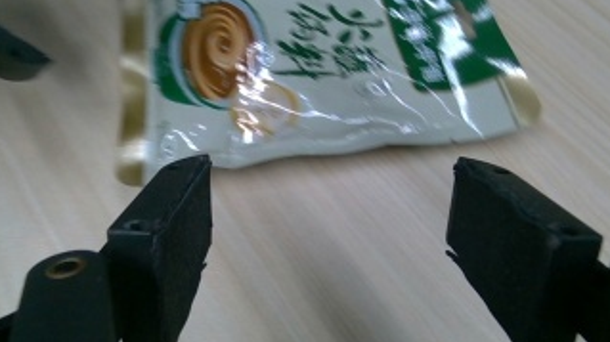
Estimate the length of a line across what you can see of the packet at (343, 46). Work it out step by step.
Actual span ≈ 18.6 cm
Endpoints: (124, 74), (497, 27)
Apparent span = √((497 - 124)² + (74 - 27)²) = 376 px
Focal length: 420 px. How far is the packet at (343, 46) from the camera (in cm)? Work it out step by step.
Distance = focal length · actual span / apparent span = 420 · 18.6 / 376 = 20.8 cm
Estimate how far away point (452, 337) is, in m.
0.16
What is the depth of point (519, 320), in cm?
7.7
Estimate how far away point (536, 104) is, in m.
0.20
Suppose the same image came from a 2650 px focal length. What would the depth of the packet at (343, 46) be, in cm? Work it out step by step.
Distance = focal length · actual span / apparent span = 2650 · 18.6 / 376 = 131.1 cm
